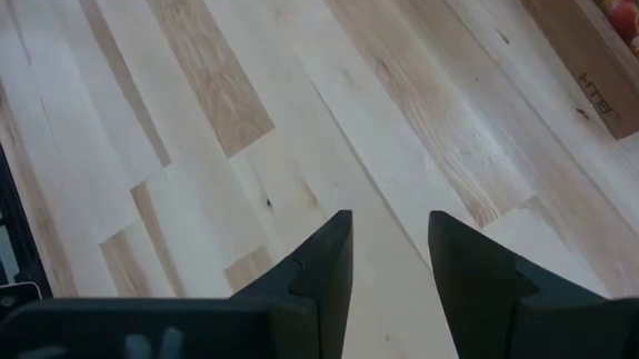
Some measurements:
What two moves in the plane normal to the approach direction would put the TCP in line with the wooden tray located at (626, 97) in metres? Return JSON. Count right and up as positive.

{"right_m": 0.152, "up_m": 0.016}

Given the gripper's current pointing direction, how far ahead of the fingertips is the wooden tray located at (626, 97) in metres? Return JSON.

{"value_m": 0.121}

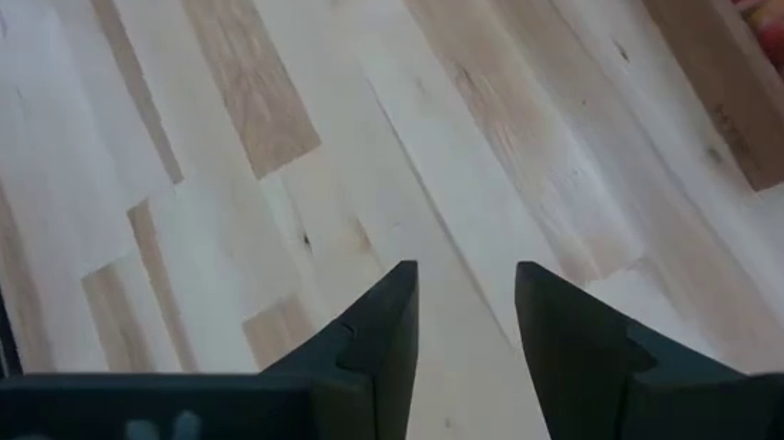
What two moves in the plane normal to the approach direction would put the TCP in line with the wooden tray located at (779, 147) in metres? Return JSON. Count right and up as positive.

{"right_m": 0.158, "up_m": 0.002}

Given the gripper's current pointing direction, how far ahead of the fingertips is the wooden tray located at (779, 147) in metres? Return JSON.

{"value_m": 0.117}

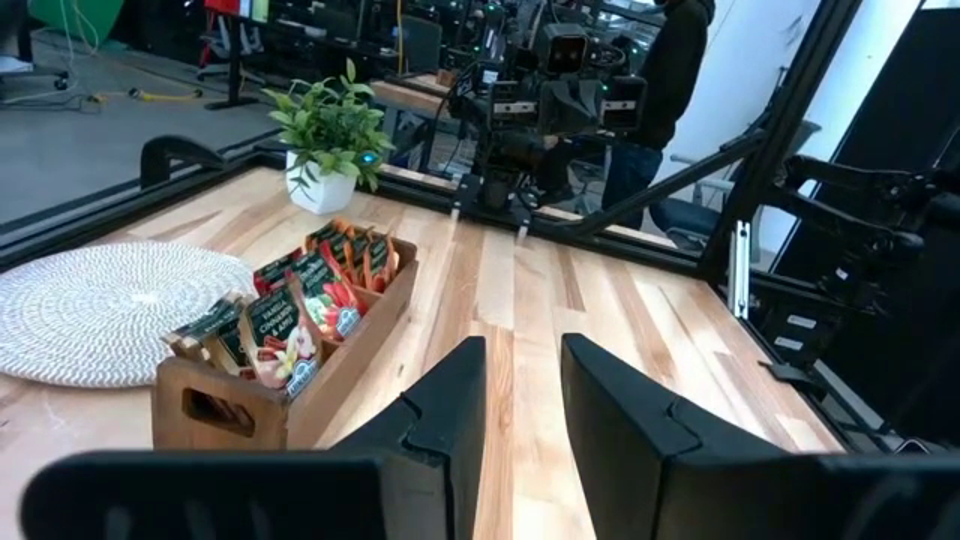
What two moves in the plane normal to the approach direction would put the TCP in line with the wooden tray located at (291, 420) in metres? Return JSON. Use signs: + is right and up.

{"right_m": -0.112, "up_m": -0.104}

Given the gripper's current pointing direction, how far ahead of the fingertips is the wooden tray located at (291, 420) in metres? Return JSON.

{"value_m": 0.117}

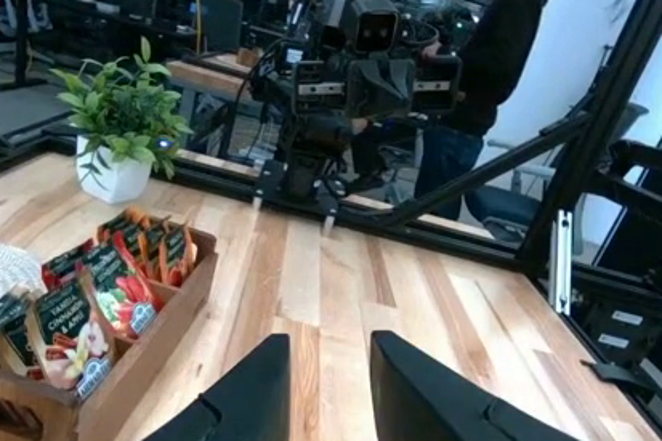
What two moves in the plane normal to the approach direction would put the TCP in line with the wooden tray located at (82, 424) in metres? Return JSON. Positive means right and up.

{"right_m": -0.111, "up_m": -0.104}

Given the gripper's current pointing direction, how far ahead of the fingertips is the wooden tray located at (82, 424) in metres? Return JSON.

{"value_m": 0.116}

